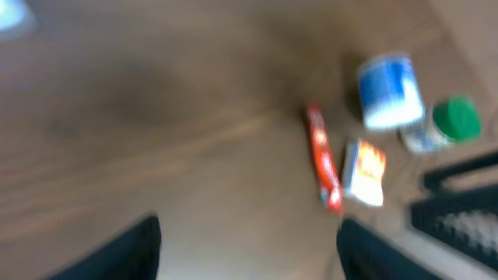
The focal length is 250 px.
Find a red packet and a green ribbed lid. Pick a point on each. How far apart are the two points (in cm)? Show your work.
Red packet: pixel (331, 189), depth: about 33.4 cm
Green ribbed lid: pixel (455, 116), depth: about 36.1 cm
Offset in the image plane: about 21.4 cm
Depth offset = 36.1 - 33.4 = 2.7 cm
Distance = sqrt(offset in the image plane^2 + depth offset^2) = sqrt(21.4^2 + 2.7^2) = 21.6 cm
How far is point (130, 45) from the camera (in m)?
0.314
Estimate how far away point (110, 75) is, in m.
0.295
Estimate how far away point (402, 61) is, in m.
0.365
